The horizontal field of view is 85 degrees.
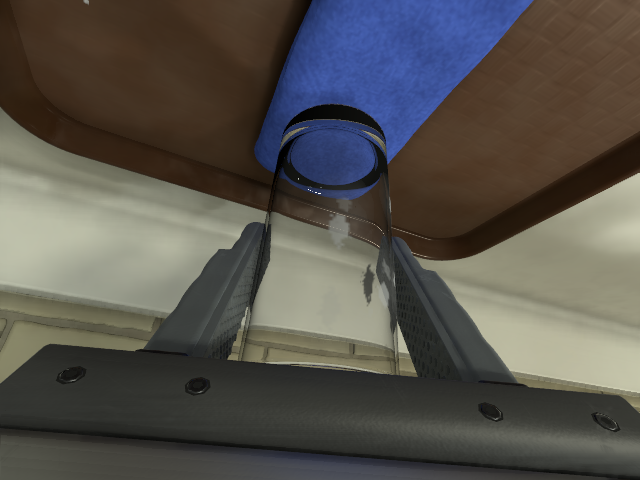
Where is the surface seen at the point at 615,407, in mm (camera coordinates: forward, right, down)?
(76, 64, 36)

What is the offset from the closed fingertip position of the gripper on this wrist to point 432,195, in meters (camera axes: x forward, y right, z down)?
(0.097, 0.096, -0.044)

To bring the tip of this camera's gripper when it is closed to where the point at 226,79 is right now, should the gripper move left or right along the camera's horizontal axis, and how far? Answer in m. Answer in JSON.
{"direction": "left", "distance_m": 0.061}

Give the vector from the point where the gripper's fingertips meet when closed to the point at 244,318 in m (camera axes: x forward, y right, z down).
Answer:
(0.137, -0.077, 0.072)

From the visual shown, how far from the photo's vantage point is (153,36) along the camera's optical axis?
7.80 inches

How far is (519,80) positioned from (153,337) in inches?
9.09

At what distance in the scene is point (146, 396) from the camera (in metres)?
0.07

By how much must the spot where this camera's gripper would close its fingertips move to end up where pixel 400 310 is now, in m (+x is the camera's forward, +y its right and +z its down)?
(-0.048, 0.034, 0.027)

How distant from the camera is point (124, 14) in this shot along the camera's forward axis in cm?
18.9

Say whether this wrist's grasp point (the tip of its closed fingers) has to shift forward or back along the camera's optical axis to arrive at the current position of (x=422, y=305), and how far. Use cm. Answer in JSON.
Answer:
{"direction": "back", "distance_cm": 7.6}

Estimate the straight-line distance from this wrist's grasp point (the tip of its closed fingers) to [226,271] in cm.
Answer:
8.1

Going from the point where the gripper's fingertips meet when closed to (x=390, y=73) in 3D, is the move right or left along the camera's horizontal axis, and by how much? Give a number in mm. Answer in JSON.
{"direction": "right", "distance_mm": 36}

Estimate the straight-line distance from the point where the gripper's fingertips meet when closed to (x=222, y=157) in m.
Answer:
0.13

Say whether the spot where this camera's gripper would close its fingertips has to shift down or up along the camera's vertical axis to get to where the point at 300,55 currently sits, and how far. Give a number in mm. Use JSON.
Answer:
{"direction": "up", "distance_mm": 102}

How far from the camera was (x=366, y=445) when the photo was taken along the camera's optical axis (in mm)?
60

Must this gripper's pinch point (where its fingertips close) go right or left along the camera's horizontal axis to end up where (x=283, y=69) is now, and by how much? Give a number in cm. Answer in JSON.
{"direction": "left", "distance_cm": 2.3}

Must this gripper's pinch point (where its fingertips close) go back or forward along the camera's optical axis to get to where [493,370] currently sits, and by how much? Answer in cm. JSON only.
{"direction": "back", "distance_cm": 10.9}

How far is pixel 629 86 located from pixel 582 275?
29.1cm

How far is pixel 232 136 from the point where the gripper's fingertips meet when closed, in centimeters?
11.9

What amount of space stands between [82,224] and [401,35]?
316 mm
